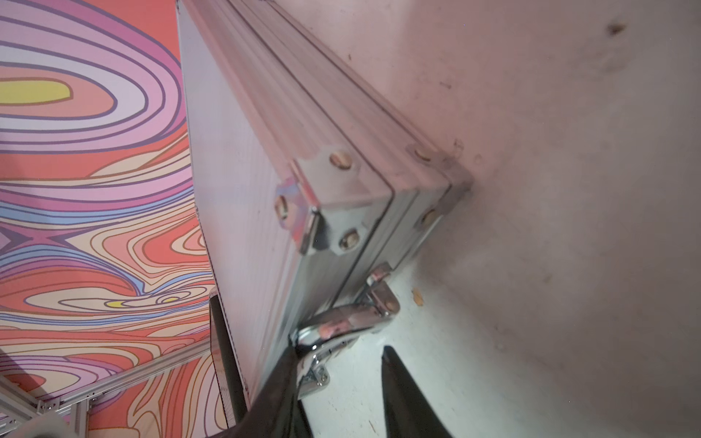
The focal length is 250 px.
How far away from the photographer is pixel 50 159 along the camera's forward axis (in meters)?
0.348

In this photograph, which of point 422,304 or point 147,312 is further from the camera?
point 147,312

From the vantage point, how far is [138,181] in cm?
42.4

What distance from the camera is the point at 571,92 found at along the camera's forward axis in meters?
0.063

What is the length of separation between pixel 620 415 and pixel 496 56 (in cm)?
10.0

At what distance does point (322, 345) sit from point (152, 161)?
0.466m

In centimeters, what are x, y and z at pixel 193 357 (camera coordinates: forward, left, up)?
(79.6, 47.7, -41.8)

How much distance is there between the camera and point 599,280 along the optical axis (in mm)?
64

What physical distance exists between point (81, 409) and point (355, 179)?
0.995 metres

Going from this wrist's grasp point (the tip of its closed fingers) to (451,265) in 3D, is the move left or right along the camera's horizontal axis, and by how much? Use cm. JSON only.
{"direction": "right", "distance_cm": 4.4}

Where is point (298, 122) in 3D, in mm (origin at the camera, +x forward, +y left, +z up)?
(78, 13, 28)

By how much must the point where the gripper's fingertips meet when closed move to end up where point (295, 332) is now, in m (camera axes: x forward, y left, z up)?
(0.000, 0.018, 0.009)

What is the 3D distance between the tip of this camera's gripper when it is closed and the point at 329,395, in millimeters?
151

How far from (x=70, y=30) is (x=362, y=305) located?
44.3 centimetres

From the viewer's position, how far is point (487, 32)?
0.077 m

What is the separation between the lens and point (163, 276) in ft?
1.895

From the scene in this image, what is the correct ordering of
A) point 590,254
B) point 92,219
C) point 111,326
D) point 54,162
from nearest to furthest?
point 590,254 → point 54,162 → point 92,219 → point 111,326

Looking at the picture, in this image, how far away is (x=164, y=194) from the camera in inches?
18.07

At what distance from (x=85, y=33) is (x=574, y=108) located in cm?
46.6

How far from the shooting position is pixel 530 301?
78 mm

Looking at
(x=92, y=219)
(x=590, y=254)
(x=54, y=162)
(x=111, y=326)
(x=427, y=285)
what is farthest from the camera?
(x=111, y=326)

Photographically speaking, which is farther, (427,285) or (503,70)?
(427,285)

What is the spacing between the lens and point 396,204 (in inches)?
2.73

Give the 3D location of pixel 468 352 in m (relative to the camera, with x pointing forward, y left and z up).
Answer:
(0.099, -0.052, -0.050)

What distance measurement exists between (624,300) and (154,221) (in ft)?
1.988

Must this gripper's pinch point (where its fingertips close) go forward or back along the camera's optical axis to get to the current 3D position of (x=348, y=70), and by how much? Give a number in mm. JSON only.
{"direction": "forward", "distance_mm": 28}

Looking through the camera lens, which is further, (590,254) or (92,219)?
(92,219)
